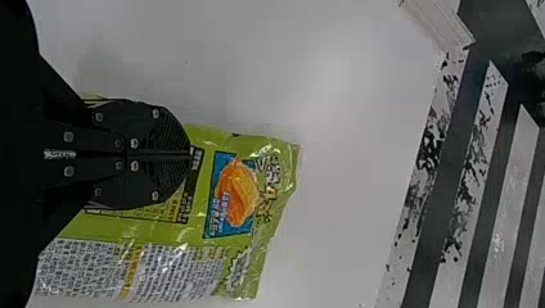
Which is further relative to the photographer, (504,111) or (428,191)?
(504,111)

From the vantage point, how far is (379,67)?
0.41m

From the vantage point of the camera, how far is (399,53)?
426 millimetres

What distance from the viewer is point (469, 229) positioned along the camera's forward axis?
7.047ft

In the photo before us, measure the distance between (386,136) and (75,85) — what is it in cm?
37.9

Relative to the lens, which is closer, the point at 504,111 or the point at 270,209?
the point at 270,209

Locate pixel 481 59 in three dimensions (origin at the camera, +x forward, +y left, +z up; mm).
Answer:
(2131, -1575, 720)

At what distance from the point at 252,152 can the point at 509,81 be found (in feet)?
10.00

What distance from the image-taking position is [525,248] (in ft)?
9.04

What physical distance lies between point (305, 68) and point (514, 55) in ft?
10.04

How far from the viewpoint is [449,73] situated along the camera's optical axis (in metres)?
1.90

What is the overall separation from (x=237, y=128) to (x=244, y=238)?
110 mm

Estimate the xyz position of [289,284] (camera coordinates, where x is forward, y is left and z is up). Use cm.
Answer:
(33.3, -1.6, -15.8)

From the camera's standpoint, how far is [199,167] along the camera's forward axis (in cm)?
23.5

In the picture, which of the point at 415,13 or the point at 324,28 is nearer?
the point at 324,28

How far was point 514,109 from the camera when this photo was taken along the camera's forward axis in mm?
2503

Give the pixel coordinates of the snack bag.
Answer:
(273, 193)

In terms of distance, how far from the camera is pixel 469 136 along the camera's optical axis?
6.830ft
